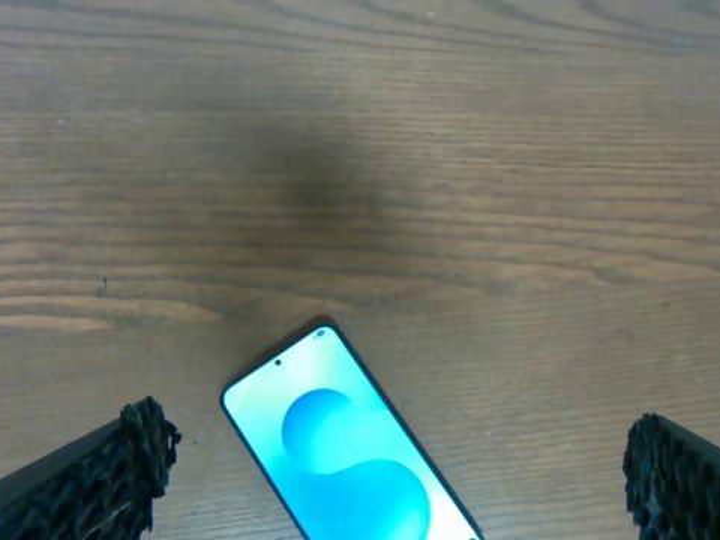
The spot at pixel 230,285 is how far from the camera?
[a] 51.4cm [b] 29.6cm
b

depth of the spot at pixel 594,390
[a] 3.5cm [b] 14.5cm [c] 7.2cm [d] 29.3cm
d

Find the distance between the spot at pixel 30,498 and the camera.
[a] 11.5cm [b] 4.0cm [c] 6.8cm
c

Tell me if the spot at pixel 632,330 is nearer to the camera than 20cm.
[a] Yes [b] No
b

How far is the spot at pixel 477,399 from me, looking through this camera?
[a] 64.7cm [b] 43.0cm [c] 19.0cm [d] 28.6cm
d

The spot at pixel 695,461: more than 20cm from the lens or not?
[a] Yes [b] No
b

